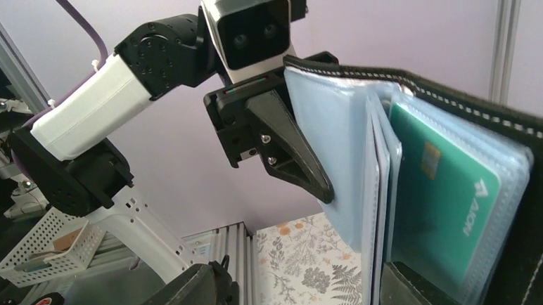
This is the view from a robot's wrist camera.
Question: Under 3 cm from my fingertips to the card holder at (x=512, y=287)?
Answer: no

